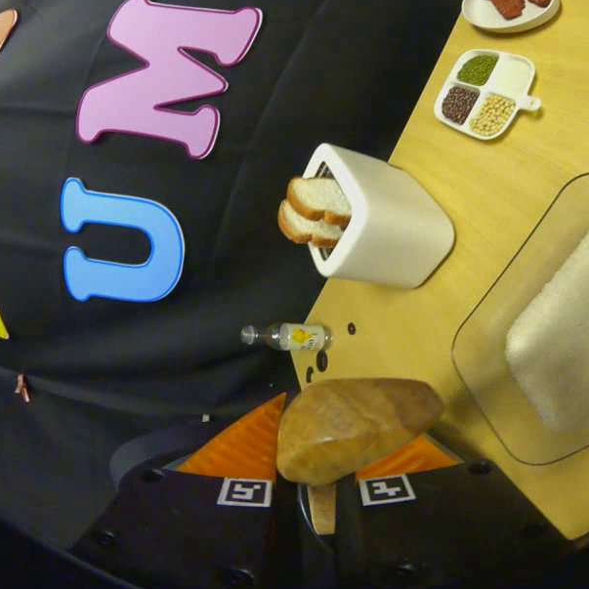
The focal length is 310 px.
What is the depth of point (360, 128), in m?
0.591
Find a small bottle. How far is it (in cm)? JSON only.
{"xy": [289, 335], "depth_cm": 58.3}
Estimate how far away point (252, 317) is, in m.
0.756
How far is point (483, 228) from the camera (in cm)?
35.5
